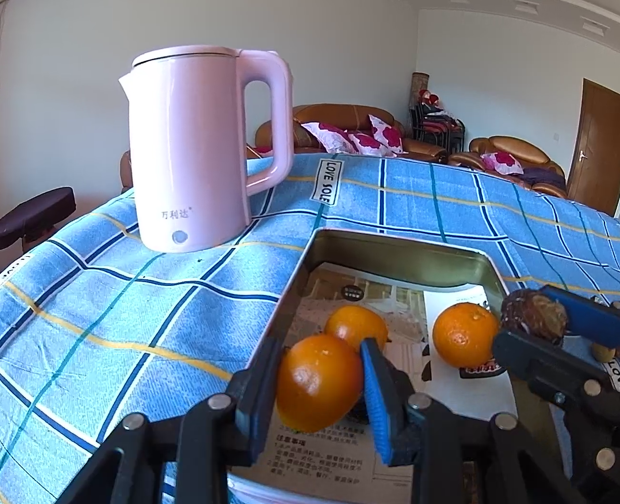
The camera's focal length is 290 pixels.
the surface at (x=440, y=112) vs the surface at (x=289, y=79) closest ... The surface at (x=289, y=79).
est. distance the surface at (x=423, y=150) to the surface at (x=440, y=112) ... 91 cm.
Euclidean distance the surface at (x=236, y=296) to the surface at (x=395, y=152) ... 287 cm.
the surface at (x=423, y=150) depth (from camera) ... 307 cm.
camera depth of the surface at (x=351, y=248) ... 25 cm.
